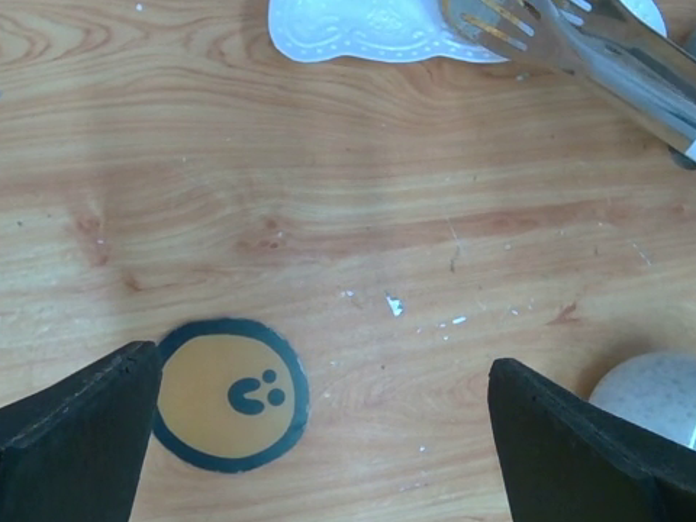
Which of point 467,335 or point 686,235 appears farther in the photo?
point 686,235

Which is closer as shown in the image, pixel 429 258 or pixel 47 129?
pixel 47 129

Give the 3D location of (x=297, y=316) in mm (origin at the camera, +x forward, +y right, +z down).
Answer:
(343, -28, 31)

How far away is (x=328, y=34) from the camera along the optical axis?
0.331m

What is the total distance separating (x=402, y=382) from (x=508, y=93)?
0.184 metres

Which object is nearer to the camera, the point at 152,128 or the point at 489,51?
the point at 152,128

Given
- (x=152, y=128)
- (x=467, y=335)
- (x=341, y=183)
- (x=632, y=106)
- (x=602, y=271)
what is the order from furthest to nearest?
(x=602, y=271) → (x=467, y=335) → (x=341, y=183) → (x=152, y=128) → (x=632, y=106)

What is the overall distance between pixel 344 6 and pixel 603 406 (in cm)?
27.2

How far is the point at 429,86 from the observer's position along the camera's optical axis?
0.368m

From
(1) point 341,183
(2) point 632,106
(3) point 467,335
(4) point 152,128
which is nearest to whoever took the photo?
(2) point 632,106

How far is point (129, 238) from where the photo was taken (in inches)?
12.40

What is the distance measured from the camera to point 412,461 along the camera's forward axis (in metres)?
0.365

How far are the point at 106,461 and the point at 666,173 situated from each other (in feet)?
1.353

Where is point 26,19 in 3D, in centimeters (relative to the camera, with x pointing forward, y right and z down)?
(30.0, -15.6, -11.7)

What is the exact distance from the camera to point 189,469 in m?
0.324

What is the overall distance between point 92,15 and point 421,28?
0.567 feet

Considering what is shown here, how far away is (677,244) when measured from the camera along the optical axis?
0.426 m

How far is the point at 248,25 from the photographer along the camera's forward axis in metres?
0.334

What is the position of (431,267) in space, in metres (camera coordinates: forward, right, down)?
(0.368, 0.048, 0.004)

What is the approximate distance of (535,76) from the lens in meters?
0.390

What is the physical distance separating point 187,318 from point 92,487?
22.3cm

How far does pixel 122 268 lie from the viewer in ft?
1.029

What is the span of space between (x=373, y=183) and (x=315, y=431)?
143mm
